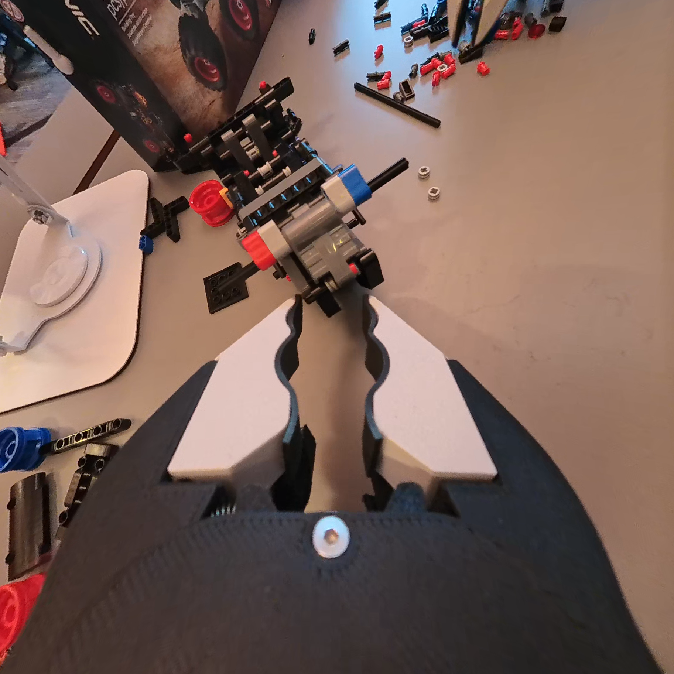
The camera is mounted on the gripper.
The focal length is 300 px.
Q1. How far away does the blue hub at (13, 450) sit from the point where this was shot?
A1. 210 mm

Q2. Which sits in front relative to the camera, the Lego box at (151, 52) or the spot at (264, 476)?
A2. the spot at (264, 476)

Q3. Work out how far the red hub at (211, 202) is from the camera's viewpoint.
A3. 238 mm

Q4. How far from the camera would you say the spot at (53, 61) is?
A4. 198 mm

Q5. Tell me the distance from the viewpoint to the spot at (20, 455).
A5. 202 mm

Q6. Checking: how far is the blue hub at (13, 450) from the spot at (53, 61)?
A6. 272 mm

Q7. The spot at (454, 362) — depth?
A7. 93 mm

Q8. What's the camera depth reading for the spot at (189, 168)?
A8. 277 mm

